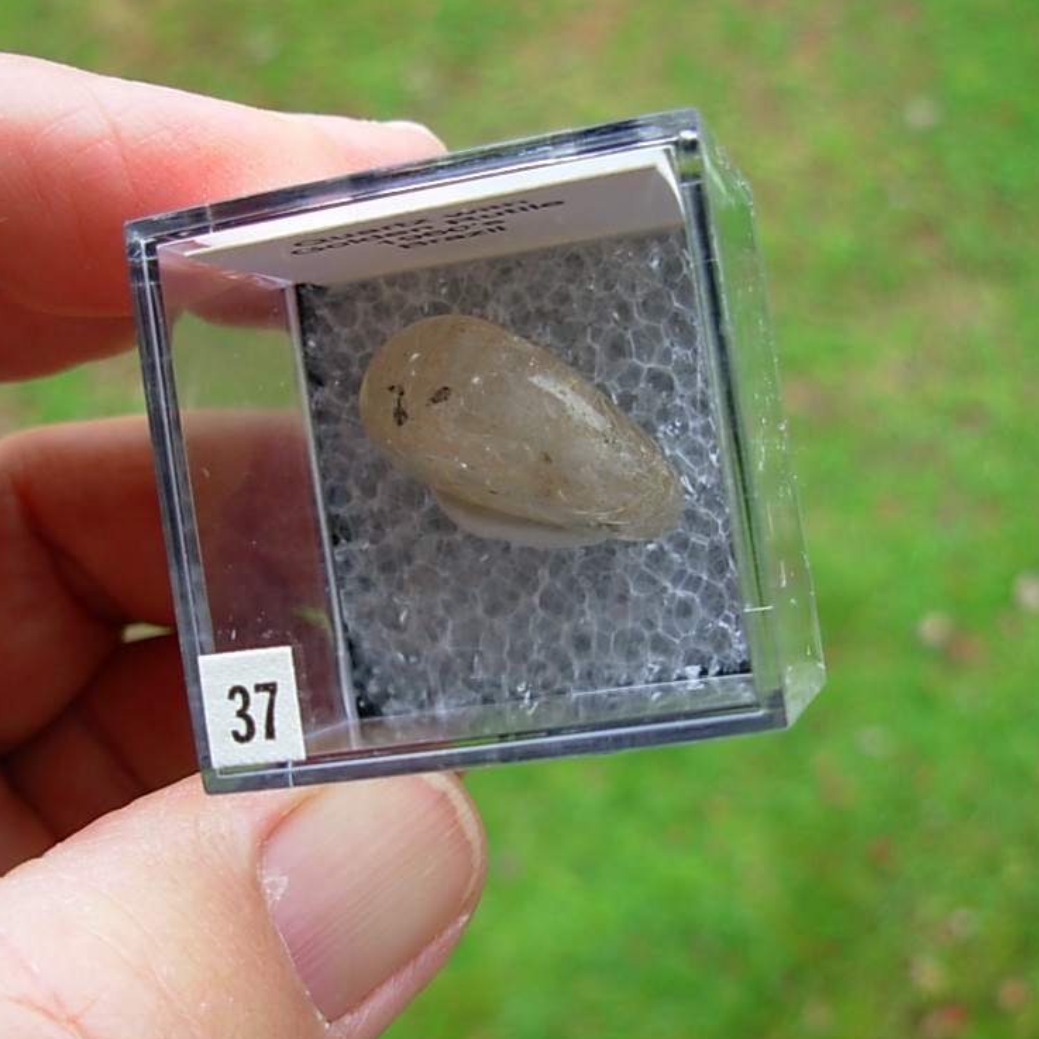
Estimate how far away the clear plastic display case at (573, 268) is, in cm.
10.4
